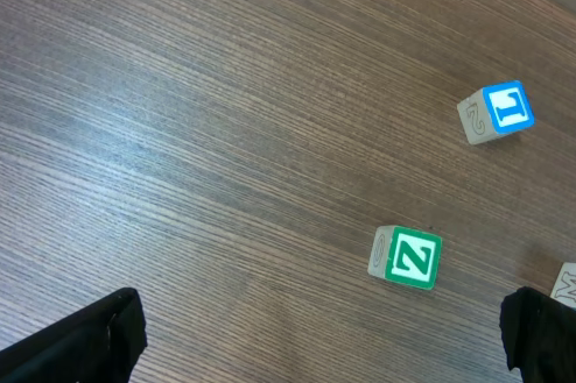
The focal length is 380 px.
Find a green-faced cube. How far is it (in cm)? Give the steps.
Pixel: (405, 255)
Endpoints: (399, 282), (411, 230)
Span in pixels = √((411 - 399)² + (282 - 230)²) = 53 px
Physical span ≈ 2.9 cm
Distance = focal length × physical span / span in pixels = 380 × 2.9 / 53 = 20.8 cm
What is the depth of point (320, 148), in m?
0.243
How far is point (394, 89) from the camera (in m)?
0.261
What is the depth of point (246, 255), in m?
0.223
